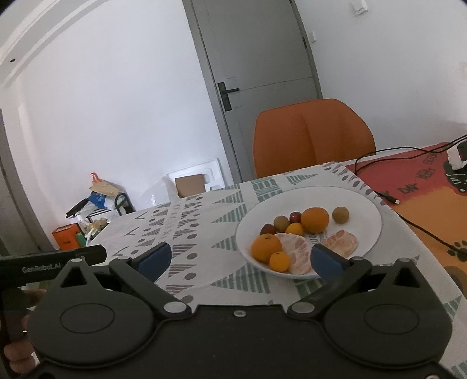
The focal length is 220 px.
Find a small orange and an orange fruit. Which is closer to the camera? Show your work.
Small orange: pixel (279, 262), depth ≈ 24.4 cm
Orange fruit: pixel (315, 219), depth ≈ 29.9 cm
Comparison: 24.4 < 29.9
Answer: small orange
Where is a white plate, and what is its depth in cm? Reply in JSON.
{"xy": [364, 224], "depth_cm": 27.2}
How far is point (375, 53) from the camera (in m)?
0.747
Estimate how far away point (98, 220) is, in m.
1.761
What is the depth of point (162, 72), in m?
1.503
